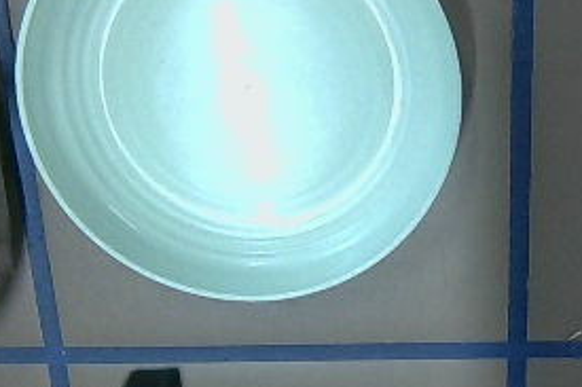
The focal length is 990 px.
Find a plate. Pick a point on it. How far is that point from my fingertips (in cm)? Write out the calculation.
Where the fingertips would meet: at (481, 385), depth ~ 15.9 cm
Plate: at (240, 89), depth ~ 45.4 cm
Ahead = object depth - fingertip depth = 45.4 - 15.9 = 29.5 cm
Right of the fingertips ~ -8.9 cm
Down from the fingertips ~ -6.4 cm
Distance = sqrt(ahead**2 + right**2 + down**2) = sqrt(29.5**2 + (-8.9)**2 + (-6.4)**2) = 31.5 cm
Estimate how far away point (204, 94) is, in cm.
45.4
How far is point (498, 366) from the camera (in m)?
0.509
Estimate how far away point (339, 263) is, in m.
0.464
